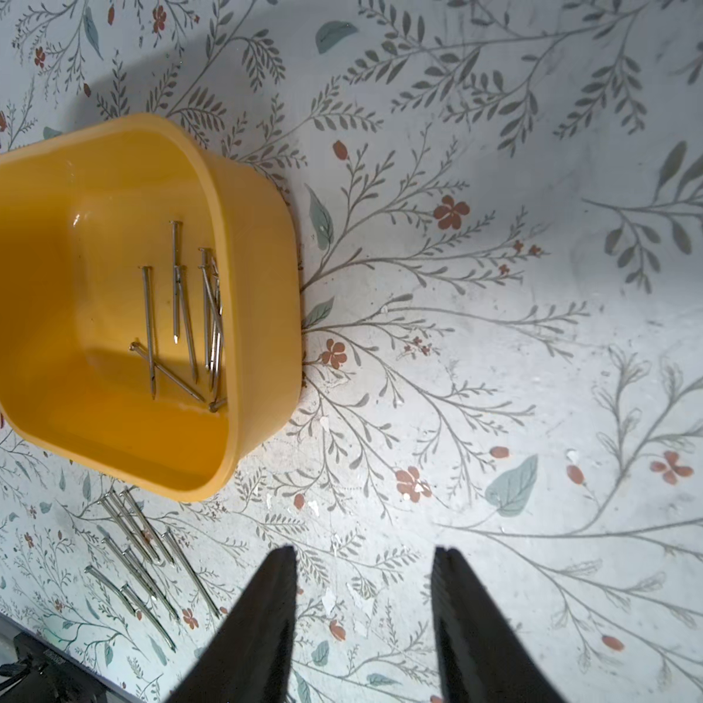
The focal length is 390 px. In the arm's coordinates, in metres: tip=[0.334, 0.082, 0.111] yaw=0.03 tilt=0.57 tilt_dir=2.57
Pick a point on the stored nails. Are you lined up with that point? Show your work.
Stored nails: pixel (183, 319)
Going straight down, the gripper lands at: (475, 425)
Offset right in the image: about -0.199 m
Offset up in the image: about 0.038 m
Image right, in the arm's axes = (cos(yaw), sin(yaw)) = (cos(0.03), sin(0.03)) = (1.000, 0.030)
Image up, in the arm's axes = (-sin(yaw), cos(yaw)) = (-0.030, 1.000)
Move = offset right * image right + offset up * image up = -0.199 * (1.000, 0.030) + 0.038 * (-0.030, 1.000) = (-0.200, 0.032) m
Goal = tip + move = (0.334, 0.082) + (-0.200, 0.032) = (0.134, 0.114) m
Length of the move = sqrt((-0.200)^2 + 0.032^2) = 0.203 m
Lined up (within 0.02 m)? 0.203 >= 0.02, so no
